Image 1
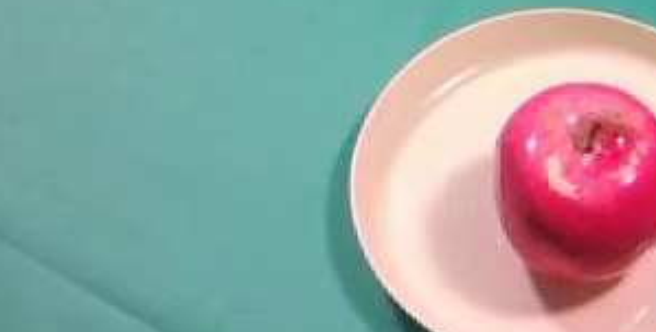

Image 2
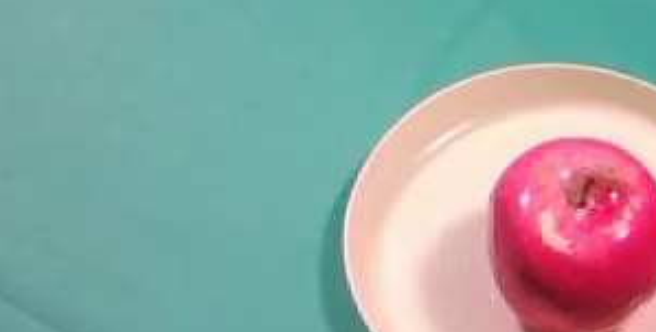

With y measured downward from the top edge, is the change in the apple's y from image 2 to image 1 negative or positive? negative
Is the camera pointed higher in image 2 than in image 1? yes
